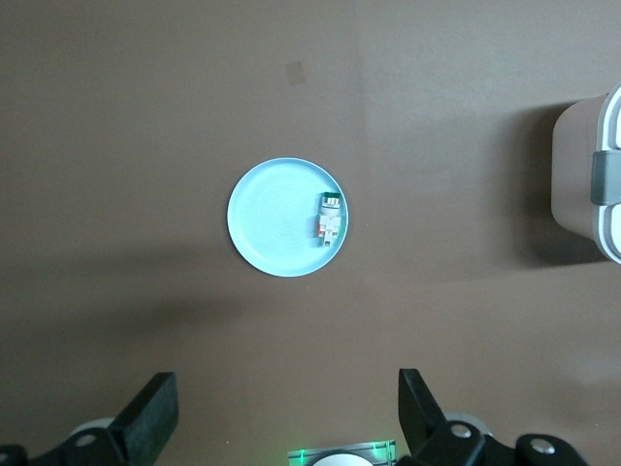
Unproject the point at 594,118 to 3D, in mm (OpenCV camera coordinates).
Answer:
(338, -142, 448)

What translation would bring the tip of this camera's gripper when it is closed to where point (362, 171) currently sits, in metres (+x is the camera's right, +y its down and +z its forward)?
(0.085, -0.163, 0.415)

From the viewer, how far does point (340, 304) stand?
0.62m

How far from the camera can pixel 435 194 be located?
589 millimetres

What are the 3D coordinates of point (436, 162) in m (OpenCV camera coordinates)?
(0.189, -0.114, 0.578)

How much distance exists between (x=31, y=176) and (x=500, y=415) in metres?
0.88

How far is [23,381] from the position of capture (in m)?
0.64

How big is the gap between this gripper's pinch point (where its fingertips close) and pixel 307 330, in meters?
0.48

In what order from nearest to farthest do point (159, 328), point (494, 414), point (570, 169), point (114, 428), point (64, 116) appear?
point (114, 428)
point (570, 169)
point (64, 116)
point (159, 328)
point (494, 414)

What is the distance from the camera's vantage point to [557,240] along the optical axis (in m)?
0.61

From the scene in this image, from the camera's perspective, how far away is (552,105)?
1.851ft

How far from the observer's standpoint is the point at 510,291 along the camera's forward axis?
624 mm

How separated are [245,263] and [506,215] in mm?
423

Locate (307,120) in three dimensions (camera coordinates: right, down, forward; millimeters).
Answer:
(-10, -173, 562)

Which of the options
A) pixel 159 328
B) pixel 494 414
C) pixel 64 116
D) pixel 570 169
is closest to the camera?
pixel 570 169

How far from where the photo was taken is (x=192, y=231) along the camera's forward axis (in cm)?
59.3

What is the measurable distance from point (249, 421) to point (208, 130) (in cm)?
50.1

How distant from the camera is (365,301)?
0.62 metres

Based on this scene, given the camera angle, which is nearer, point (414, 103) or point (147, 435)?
point (147, 435)

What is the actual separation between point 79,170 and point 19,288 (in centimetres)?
22.4

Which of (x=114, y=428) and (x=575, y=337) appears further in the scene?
(x=575, y=337)

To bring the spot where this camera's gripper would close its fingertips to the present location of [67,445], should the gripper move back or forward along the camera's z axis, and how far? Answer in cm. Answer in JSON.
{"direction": "back", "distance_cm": 6.2}

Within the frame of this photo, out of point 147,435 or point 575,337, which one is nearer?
point 147,435

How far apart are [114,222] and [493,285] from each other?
62.2cm

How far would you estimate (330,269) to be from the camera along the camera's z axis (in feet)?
2.00

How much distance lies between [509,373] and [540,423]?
0.12 meters

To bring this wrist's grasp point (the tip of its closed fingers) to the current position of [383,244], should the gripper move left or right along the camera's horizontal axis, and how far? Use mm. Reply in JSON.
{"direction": "right", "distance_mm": 122}
